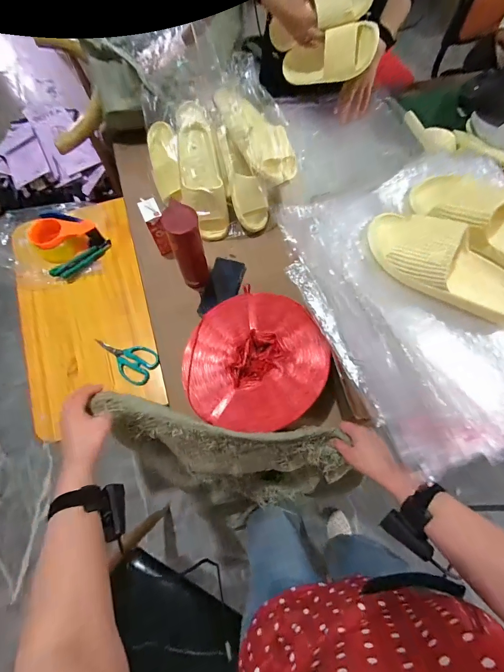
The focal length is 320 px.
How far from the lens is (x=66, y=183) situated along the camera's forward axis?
39.93 inches

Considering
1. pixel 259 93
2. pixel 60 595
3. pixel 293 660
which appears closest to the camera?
pixel 60 595

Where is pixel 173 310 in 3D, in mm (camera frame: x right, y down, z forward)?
(-207, -68, 832)

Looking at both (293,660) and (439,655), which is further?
(293,660)

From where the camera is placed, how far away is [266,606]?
0.507 metres

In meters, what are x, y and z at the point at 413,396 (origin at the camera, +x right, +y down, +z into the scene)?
(0.219, 0.082, 0.429)

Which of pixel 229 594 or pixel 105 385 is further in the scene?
pixel 229 594

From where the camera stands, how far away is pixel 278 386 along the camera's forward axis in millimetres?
585

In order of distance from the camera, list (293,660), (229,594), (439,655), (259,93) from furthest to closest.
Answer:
1. (229,594)
2. (259,93)
3. (293,660)
4. (439,655)

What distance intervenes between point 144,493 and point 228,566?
1.400 ft

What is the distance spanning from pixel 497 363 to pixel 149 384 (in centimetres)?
64.5

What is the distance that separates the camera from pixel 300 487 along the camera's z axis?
83.5cm

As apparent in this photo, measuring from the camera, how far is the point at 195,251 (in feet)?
2.254

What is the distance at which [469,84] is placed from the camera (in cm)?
99.4

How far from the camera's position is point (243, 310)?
0.625 metres

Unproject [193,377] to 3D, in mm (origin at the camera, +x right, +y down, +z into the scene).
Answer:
(-108, 78, 585)

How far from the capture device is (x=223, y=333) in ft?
2.049

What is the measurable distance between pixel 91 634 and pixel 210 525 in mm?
1037

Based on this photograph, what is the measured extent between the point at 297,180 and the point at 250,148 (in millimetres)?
199

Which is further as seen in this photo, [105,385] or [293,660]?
[105,385]

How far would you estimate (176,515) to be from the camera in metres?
1.239

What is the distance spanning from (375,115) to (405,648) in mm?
1129

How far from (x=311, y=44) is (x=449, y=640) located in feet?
3.775
